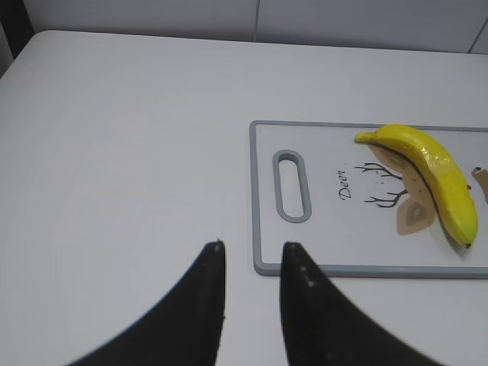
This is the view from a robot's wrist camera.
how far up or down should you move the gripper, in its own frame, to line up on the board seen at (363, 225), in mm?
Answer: 130 mm down
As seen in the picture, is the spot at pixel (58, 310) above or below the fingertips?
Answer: below
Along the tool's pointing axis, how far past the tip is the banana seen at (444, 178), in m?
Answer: 0.298 m
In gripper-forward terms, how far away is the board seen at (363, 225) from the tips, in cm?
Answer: 27.2 cm
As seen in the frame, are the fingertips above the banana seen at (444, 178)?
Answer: nope
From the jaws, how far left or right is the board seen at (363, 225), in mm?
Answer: 127 mm right
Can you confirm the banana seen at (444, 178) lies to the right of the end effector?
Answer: yep
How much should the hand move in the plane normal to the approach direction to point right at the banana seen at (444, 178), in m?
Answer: 0.222 m right, 0.084 m down
